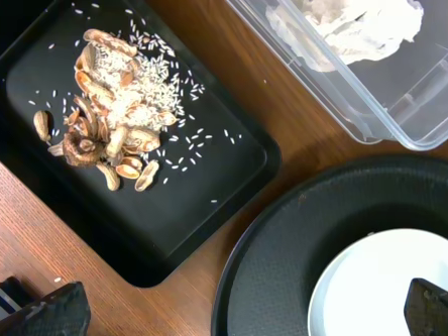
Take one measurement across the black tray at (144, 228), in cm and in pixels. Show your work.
Physical size ≈ 19.4 cm
Edge pixels: (31, 189), (179, 41)
Size in pixels = √((179 - 31)² + (189 - 41)²) = 209 px
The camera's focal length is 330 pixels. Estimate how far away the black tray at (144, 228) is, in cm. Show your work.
Depth = focal length × physical size / size in pixels = 330 × 19.4 / 209 = 30.6 cm
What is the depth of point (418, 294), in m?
0.089
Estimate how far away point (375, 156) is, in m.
0.334
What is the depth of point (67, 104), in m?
0.318
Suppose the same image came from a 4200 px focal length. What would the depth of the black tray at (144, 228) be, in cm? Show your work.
Depth = focal length × physical size / size in pixels = 4200 × 19.4 / 209 = 389.9 cm
